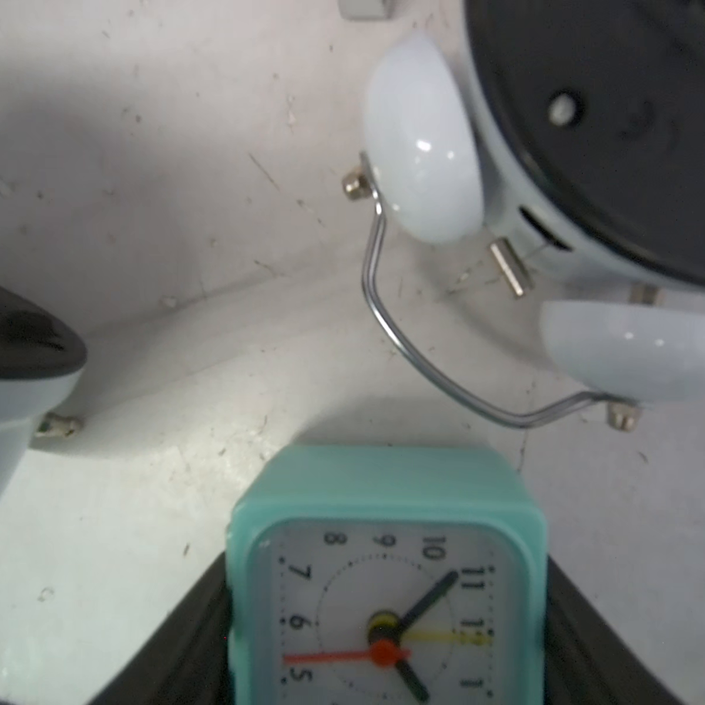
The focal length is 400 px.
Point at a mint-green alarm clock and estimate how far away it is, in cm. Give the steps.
Location: (389, 547)
Endpoints: (227, 575), (546, 575)
Apparent span = 546 - 227 = 319 px
Real span: about 5.6 cm
Depth = focal length * real span / apparent span = 400 * 5.6 / 319 = 7.0 cm
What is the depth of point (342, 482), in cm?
7.9
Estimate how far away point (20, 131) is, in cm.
10.9
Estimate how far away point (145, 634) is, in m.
0.115
